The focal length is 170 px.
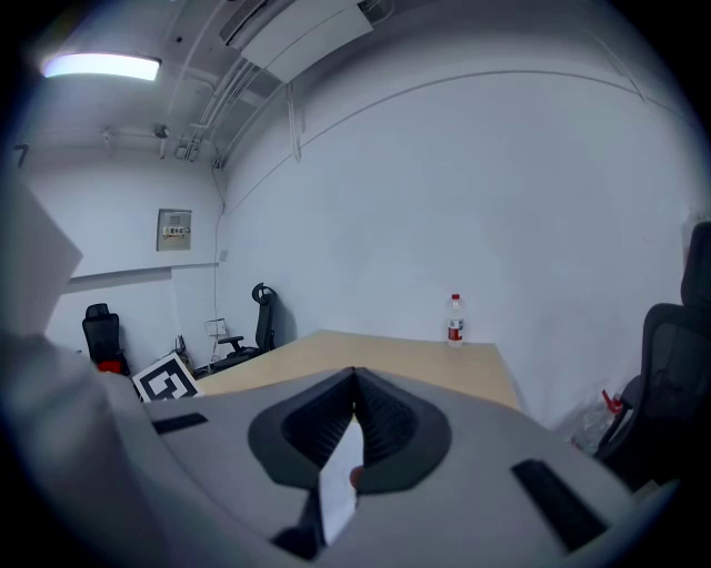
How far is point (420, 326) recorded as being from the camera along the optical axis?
0.761 m

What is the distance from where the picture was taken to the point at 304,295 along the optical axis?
1.126m

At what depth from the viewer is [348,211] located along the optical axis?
88.1 cm

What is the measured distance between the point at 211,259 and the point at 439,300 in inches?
99.75

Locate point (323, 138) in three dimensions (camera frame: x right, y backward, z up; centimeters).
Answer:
(-23.4, -90.9, 99.1)

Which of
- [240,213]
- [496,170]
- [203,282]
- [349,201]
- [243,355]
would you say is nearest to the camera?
[496,170]

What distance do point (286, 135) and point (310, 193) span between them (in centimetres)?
75.0

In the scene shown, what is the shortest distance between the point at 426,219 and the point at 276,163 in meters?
1.351

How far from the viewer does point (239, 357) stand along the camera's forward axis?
972 millimetres

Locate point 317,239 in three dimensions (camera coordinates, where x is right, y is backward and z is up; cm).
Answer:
(-25.8, -101.2, 28.3)

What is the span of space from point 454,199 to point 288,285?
1.173 meters

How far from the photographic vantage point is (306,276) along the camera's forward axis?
3.603 feet

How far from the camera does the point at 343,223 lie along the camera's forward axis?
2.970ft

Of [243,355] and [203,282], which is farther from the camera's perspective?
[203,282]

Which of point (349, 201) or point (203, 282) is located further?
point (203, 282)

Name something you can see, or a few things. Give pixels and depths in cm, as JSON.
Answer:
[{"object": "light wooden table", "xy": [366, 353], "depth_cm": 71.1}, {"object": "bottle", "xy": [453, 321], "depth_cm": 62.5}, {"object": "black office chair", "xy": [261, 315], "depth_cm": 126.4}]

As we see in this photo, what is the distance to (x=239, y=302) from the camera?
1.724m

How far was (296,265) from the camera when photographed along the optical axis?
3.735 feet
